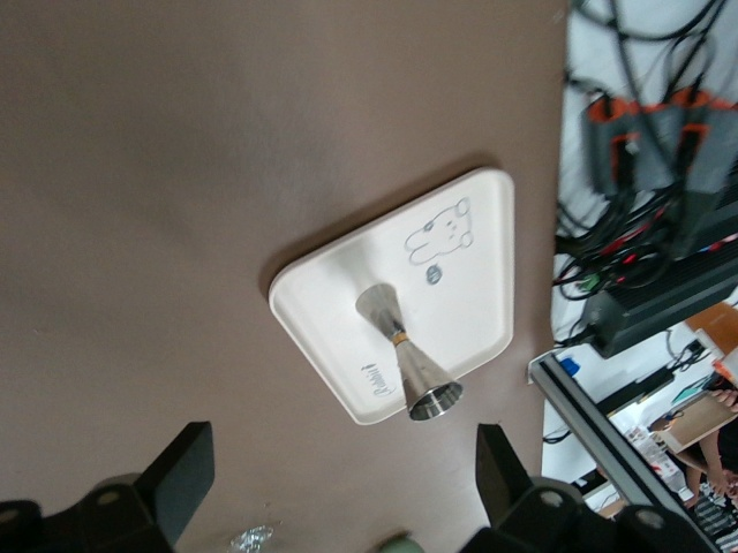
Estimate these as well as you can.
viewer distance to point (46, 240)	10.0 in.
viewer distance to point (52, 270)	10.5 in.
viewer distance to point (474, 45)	11.0 in.
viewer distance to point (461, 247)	16.2 in.
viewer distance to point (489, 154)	13.8 in.
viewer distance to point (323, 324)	15.8 in.
